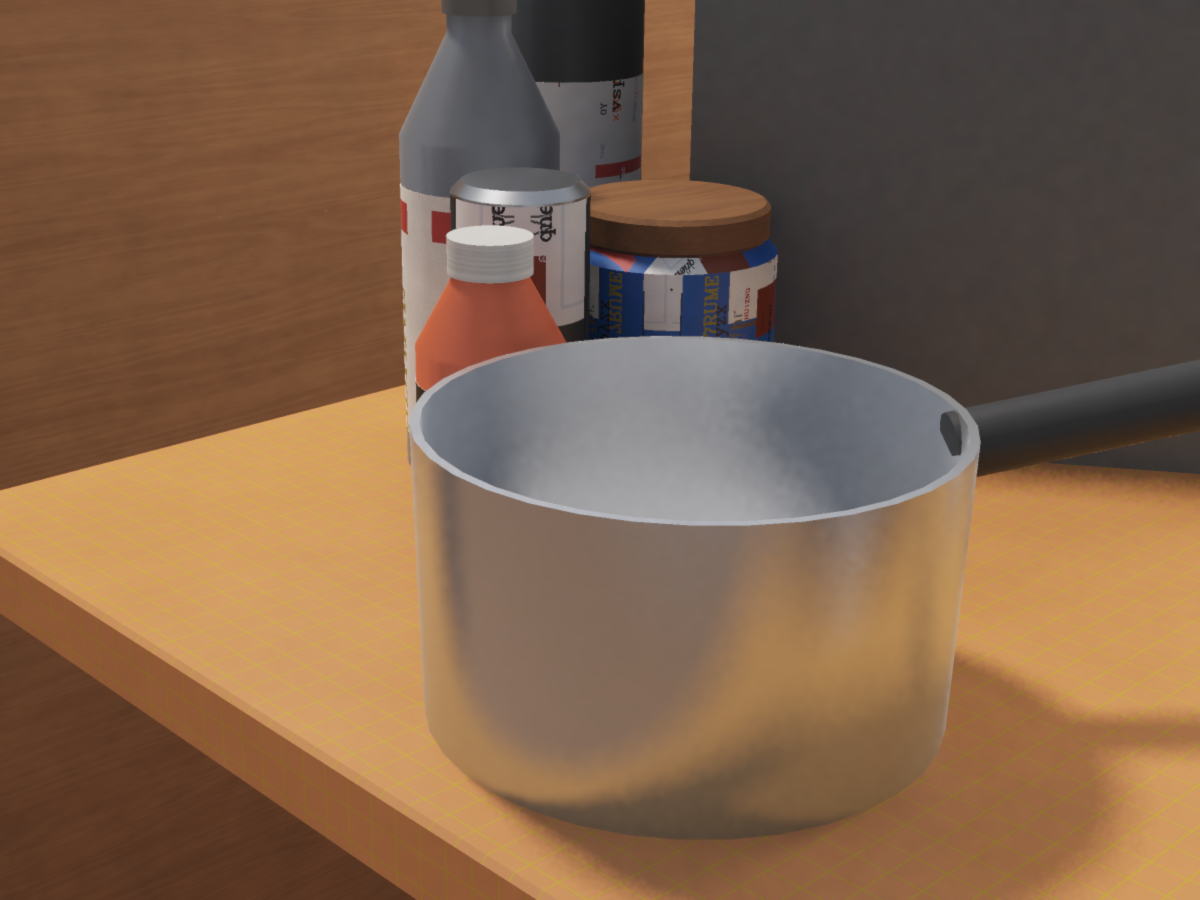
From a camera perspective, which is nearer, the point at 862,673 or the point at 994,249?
the point at 862,673

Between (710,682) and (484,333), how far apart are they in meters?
0.178

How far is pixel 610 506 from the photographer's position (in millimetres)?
627

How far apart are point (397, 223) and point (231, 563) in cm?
58.5

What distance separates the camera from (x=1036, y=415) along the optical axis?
538 millimetres

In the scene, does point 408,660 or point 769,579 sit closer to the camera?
point 769,579

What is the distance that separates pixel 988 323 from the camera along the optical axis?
29.77 inches

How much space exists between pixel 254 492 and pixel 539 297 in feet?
0.584

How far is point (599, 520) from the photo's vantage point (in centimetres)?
45.9

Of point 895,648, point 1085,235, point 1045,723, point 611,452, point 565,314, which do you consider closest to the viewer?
point 895,648

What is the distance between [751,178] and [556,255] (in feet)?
0.439

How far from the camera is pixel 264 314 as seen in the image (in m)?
1.154

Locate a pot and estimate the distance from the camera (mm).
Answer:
(714,618), 464 mm

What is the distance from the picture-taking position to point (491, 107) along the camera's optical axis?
693 mm

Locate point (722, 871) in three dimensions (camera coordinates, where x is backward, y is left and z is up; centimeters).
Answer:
(-47.5, -3.3, -11.3)

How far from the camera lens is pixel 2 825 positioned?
1.117 m

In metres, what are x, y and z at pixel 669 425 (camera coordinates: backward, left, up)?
(-0.620, -0.024, 0.009)

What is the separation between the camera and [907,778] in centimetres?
51.6
